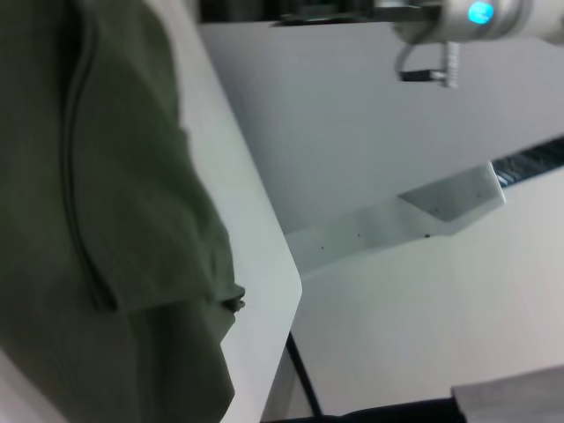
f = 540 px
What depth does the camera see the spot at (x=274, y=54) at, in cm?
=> I'd estimate 73.3 centimeters.
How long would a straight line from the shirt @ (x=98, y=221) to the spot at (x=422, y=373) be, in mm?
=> Straight line: 2728 millimeters.
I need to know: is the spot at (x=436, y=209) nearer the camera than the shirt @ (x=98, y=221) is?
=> Nope.
